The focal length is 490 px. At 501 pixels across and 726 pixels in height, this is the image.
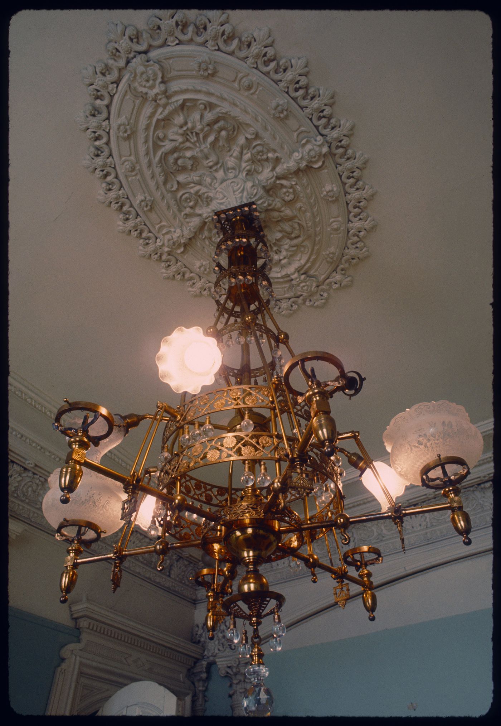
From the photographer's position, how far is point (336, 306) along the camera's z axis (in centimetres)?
272

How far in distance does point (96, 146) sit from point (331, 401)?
77.9 inches

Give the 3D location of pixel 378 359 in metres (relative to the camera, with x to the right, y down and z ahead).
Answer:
(0.78, -0.02, 2.99)

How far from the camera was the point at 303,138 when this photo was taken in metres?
2.13

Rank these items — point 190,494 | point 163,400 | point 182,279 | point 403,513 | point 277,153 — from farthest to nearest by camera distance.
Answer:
point 163,400
point 182,279
point 277,153
point 190,494
point 403,513

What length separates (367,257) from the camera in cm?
249

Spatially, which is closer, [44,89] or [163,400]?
[44,89]

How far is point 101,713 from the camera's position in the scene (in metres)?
3.30

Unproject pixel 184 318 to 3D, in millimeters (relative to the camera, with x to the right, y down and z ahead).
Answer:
(-376, -254, 2803)

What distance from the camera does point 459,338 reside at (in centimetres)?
287

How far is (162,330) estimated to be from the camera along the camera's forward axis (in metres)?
2.83

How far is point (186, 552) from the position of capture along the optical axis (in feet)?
14.5

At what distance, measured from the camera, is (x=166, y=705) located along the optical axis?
146 inches

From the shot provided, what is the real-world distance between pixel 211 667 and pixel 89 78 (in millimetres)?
4360

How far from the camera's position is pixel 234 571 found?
5.57 feet

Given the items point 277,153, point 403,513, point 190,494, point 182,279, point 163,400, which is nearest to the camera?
point 403,513

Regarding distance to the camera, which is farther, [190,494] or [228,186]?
[228,186]

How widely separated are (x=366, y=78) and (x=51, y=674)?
3639 millimetres

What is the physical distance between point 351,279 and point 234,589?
324 cm

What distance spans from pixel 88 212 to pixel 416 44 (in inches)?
61.2

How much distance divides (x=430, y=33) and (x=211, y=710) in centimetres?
466

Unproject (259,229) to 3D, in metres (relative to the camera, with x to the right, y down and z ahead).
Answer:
(0.04, -0.62, 2.29)
